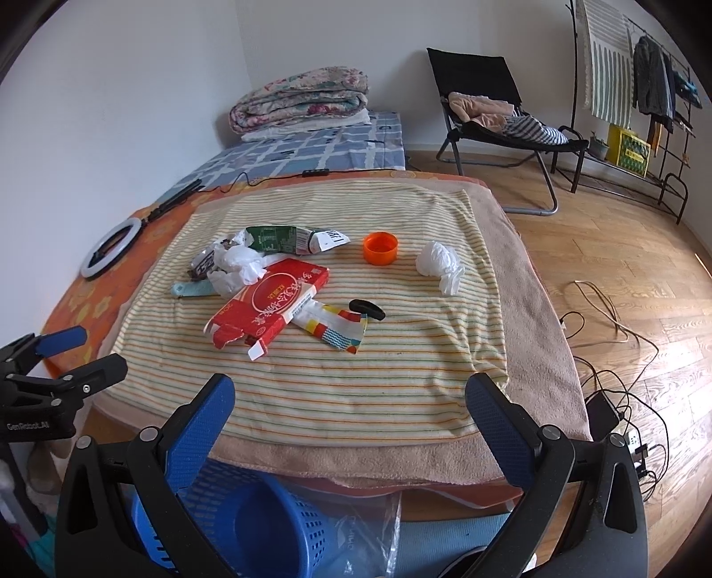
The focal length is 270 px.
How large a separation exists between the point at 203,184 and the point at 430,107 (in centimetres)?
147.1

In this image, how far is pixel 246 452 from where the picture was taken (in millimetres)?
214

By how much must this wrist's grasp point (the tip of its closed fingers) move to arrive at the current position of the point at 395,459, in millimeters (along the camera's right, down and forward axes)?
(37, 102, 70)

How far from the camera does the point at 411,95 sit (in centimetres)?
140.1

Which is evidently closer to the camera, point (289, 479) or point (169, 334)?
point (289, 479)

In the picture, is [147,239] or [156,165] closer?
[147,239]

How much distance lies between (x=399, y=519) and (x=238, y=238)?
53.5 cm

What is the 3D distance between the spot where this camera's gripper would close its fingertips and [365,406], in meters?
0.125

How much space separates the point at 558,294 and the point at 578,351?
0.723 feet

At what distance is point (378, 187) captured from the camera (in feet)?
1.661

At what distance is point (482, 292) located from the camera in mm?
316

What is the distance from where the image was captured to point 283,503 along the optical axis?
215mm

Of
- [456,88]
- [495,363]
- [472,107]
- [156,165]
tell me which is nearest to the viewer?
[495,363]

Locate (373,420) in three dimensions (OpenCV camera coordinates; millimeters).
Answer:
(20, 111, 225)

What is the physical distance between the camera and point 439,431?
0.678ft

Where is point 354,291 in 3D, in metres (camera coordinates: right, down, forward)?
(0.005, -0.005, 0.331)

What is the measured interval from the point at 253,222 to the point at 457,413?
452mm

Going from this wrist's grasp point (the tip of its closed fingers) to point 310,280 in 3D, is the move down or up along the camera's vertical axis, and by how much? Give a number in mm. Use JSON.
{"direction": "up", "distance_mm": 54}

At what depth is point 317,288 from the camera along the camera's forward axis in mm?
317

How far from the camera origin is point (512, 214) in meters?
1.022

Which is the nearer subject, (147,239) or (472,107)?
(147,239)

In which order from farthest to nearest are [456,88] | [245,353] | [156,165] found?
[456,88] > [156,165] > [245,353]

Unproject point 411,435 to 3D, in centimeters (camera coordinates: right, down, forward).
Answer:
(5.2, 11.9, 20.8)

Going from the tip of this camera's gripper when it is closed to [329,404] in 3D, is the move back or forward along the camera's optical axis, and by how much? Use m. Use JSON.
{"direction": "forward", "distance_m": 0.110}

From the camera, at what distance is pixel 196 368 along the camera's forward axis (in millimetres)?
277

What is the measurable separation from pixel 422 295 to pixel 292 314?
0.152 metres

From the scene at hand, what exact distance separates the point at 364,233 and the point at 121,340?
0.423m
